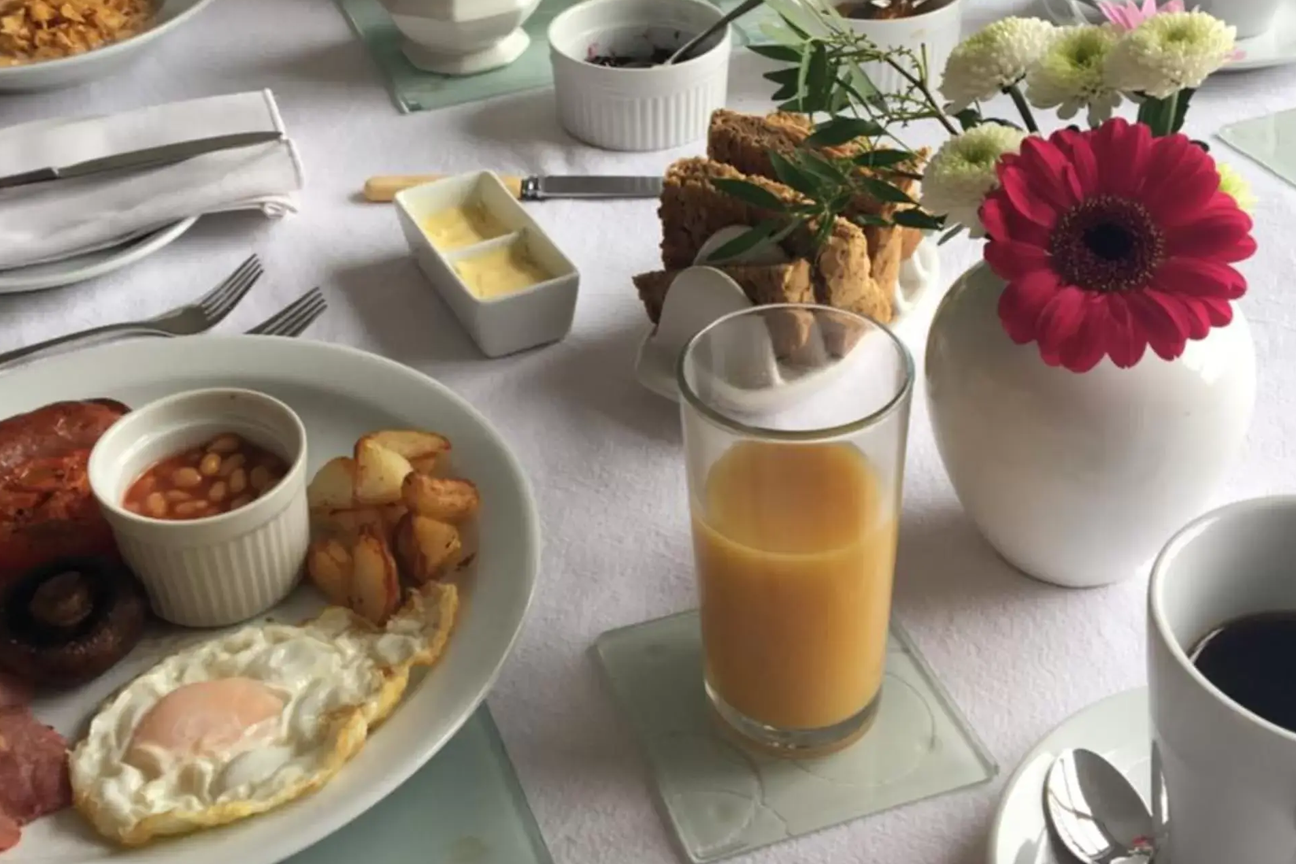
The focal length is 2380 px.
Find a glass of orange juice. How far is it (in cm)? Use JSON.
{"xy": [793, 518], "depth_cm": 73.6}
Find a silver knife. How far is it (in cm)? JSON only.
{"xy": [54, 171], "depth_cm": 99.2}
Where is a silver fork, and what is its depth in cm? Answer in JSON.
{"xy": [275, 322], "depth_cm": 93.3}
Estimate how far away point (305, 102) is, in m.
1.096
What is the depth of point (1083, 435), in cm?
76.3
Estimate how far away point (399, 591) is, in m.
0.789
